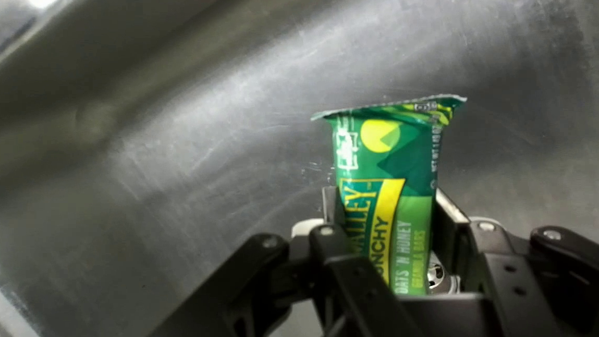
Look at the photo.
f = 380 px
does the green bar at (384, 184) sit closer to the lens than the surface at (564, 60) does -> Yes
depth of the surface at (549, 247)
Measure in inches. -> 4.5 in
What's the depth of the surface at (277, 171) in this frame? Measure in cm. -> 29.2 cm
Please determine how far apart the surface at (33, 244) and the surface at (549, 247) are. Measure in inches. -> 10.8 in
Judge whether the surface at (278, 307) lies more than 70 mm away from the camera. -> Yes
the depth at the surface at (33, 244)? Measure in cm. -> 24.4 cm
